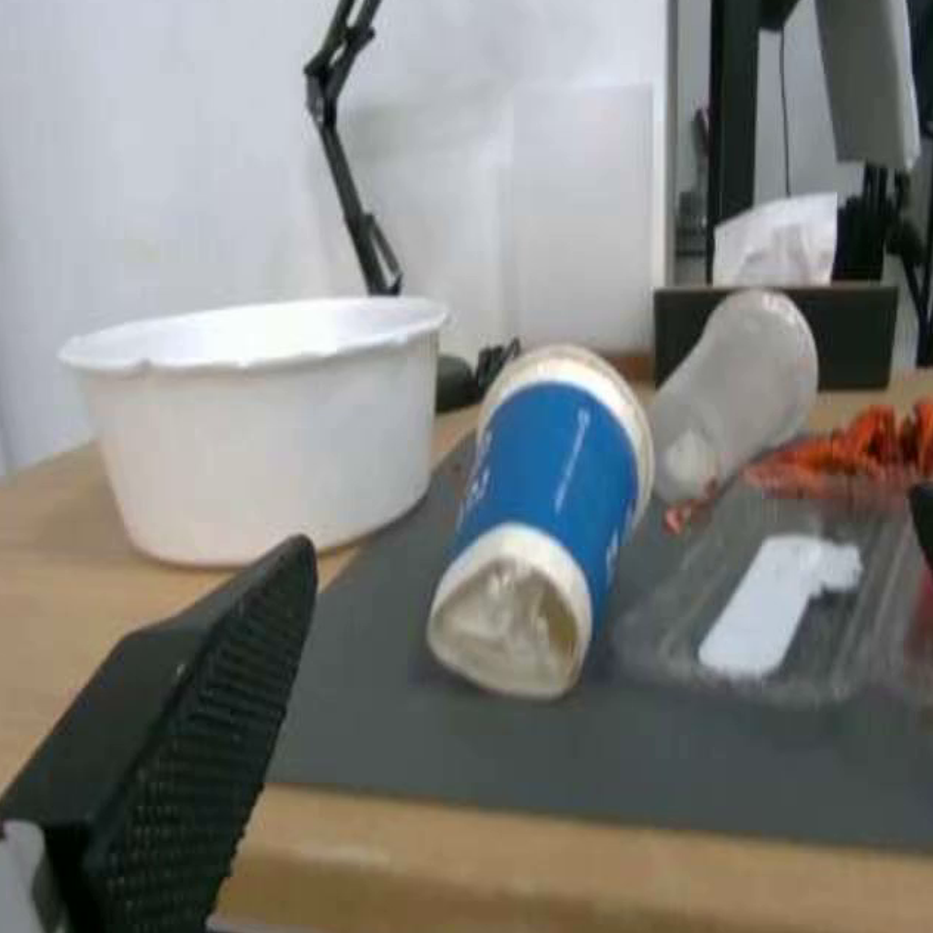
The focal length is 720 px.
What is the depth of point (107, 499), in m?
0.52
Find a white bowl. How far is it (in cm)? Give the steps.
Pixel: (262, 419)
Edges: (101, 455), (434, 408)
Size in the image = sqrt((434 - 101)**2 + (455 - 408)**2) = 336 px
Physical size ~ 19.0 cm
Depth = focal length * physical size / size in the image = 720 * 19.0 / 336 = 40.7 cm
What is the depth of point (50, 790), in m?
0.07
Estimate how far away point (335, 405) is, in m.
0.39
